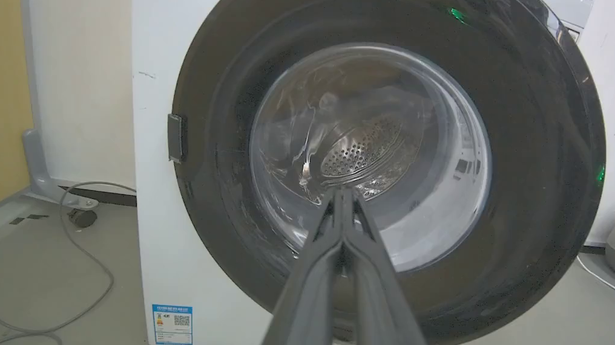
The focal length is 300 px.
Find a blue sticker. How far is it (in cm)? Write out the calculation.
Pixel: (173, 316)
Endpoints: (154, 325), (192, 325)
Span in the image = 192 - 154 = 38 px
Physical span ≈ 6.8 cm
Distance = focal length × physical span / span in the image = 300 × 6.8 / 38 = 53.7 cm
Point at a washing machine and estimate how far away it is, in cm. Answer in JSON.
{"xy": [391, 82], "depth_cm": 42.8}
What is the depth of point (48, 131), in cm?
84.9
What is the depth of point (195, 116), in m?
0.37
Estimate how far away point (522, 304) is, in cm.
34.3
